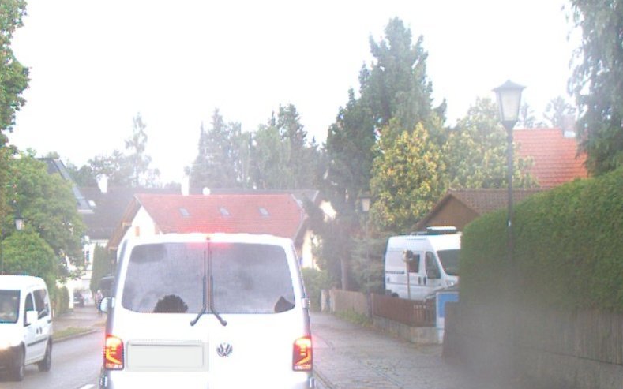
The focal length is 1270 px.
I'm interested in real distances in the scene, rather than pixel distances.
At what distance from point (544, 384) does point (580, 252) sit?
254cm

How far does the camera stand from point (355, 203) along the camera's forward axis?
49222mm

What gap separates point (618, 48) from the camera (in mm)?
20167

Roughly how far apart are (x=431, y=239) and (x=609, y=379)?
23369 mm

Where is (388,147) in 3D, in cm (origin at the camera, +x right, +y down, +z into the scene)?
(279, -161, 4818)

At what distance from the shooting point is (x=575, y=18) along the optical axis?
20.0 meters

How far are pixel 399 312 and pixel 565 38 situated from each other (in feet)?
52.6

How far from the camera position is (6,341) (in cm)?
2119

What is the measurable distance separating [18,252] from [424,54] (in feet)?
77.1

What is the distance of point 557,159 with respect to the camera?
54.8m

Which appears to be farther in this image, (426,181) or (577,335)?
(426,181)

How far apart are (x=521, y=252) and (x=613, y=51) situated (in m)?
3.24

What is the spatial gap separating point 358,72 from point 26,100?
43.6ft

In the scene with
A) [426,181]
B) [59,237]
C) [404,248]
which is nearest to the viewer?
[404,248]

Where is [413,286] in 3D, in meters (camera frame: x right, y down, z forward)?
(3.05, 2.68, 39.18)

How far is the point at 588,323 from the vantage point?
15638mm

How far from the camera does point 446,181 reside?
153 ft

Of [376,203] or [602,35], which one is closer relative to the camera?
[602,35]

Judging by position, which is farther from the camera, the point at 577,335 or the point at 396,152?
the point at 396,152

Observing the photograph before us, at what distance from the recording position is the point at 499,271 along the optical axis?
68.6 ft

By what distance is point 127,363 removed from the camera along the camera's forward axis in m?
10.3

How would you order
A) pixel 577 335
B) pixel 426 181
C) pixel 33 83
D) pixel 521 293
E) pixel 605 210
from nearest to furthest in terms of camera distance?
1. pixel 605 210
2. pixel 577 335
3. pixel 521 293
4. pixel 33 83
5. pixel 426 181

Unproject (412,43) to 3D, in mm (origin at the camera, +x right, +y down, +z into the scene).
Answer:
(3932, -5660, 51984)
